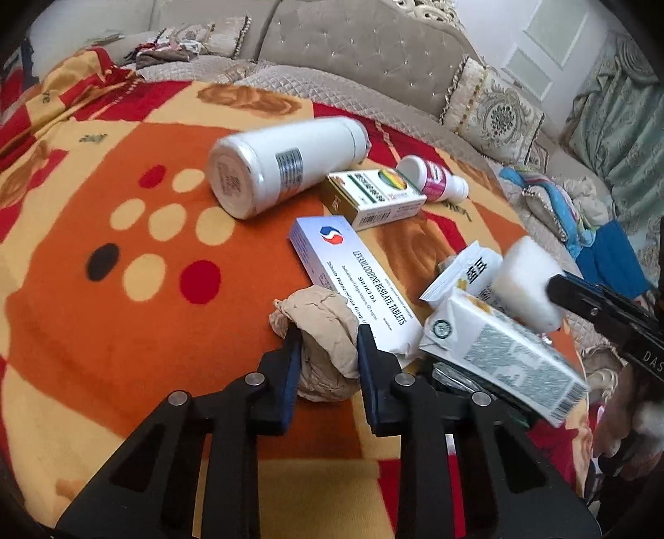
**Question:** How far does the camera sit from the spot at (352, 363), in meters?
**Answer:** Its depth is about 0.107 m.

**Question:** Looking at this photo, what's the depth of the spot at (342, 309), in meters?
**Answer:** The spot at (342, 309) sits about 0.120 m away.

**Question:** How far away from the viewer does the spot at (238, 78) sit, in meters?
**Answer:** That's 0.839 m.

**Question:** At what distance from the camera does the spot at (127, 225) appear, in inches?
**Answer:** I'd say 5.9 in.

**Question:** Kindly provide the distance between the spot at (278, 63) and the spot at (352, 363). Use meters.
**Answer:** Roughly 1.600 m in a straight line.

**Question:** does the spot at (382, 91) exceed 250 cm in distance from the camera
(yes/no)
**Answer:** no

